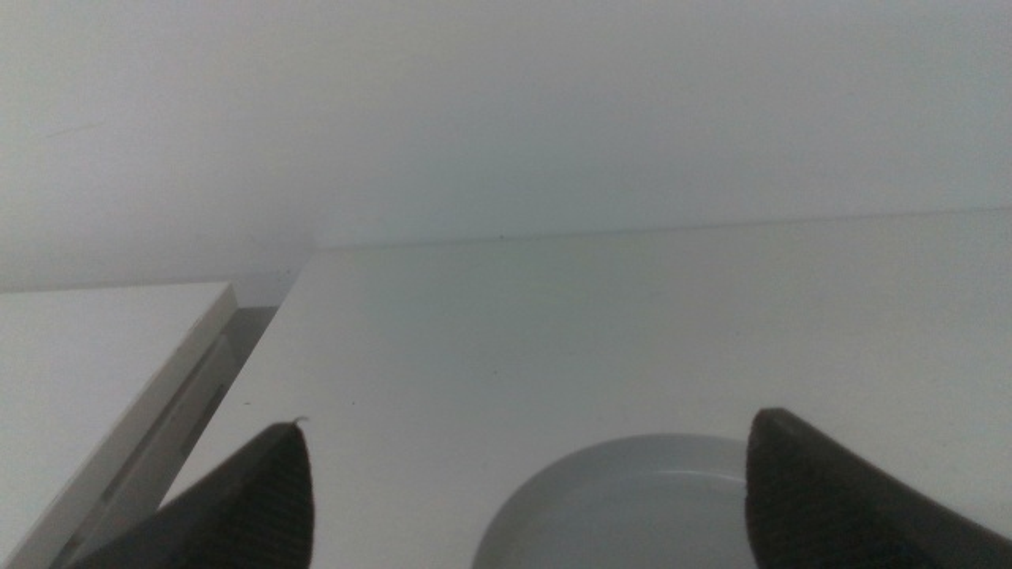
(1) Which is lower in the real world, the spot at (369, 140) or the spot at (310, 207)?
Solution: the spot at (310, 207)
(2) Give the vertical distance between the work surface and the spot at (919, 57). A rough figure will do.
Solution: 13 centimetres
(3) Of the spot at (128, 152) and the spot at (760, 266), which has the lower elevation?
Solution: the spot at (760, 266)
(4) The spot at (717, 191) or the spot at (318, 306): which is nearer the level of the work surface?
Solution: the spot at (318, 306)
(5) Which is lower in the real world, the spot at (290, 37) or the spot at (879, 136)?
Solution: the spot at (879, 136)
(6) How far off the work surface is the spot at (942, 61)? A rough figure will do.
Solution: 13 centimetres
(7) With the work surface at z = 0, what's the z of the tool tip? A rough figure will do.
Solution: 18 centimetres
